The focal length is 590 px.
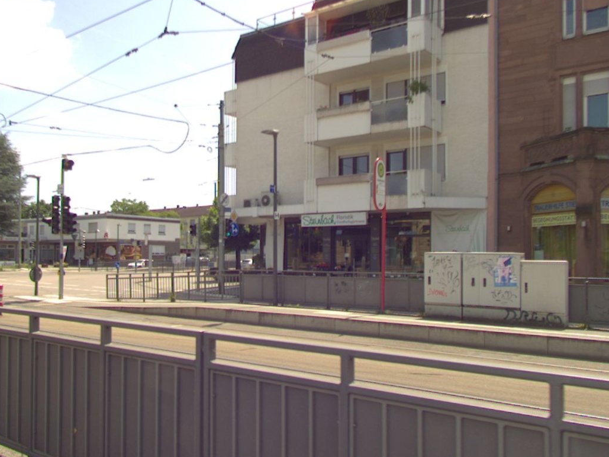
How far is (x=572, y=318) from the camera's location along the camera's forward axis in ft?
35.2

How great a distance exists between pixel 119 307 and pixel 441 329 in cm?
708

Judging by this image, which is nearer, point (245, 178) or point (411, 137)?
point (411, 137)

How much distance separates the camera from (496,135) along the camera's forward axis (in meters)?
22.9

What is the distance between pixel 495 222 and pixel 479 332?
12.7 metres

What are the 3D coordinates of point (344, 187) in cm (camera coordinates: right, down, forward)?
(153, -160, 2420)

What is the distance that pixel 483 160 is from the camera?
76.0ft

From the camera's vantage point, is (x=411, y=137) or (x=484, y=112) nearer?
(x=484, y=112)

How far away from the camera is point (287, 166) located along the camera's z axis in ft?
91.4

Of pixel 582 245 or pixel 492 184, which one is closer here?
pixel 582 245

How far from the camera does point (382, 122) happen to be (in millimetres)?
24179

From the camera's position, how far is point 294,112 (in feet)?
91.1

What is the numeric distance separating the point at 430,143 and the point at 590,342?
15.2 m

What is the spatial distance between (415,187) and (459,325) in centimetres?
1192

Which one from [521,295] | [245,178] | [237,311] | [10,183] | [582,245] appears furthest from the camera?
[10,183]

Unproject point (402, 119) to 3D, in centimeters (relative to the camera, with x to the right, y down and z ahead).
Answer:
(368, -407, 2371)

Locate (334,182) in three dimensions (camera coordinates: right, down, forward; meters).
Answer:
(1.12, -1.83, 24.45)

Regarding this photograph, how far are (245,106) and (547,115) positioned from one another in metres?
13.5

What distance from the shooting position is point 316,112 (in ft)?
82.1

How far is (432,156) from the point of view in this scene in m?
22.9

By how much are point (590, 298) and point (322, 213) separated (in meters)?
13.6

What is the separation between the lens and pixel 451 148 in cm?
2384

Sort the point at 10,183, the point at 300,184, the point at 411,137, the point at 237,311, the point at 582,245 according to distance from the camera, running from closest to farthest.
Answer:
1. the point at 237,311
2. the point at 582,245
3. the point at 411,137
4. the point at 300,184
5. the point at 10,183
